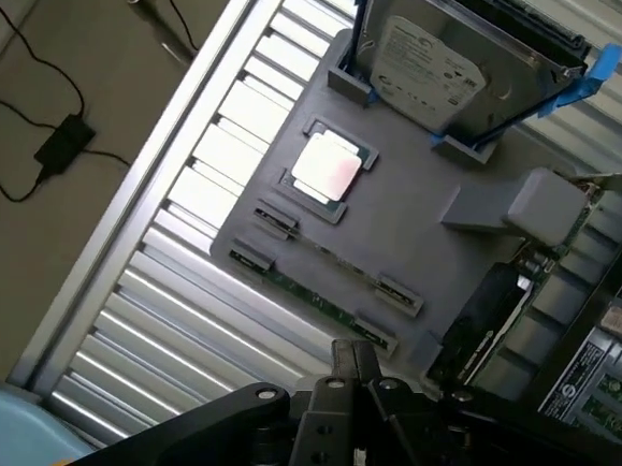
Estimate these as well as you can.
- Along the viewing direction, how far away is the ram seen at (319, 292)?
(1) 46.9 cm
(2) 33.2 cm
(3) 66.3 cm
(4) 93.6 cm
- (2) 33.2 cm
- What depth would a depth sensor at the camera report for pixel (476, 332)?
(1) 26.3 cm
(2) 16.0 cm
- (1) 26.3 cm
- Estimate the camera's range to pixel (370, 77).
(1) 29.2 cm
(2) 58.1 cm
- (1) 29.2 cm
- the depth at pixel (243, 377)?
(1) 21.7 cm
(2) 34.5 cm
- (2) 34.5 cm
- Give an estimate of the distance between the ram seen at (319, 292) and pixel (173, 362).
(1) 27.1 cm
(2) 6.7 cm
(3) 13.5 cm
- (3) 13.5 cm
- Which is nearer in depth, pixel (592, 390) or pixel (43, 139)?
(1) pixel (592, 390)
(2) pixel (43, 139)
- (1) pixel (592, 390)
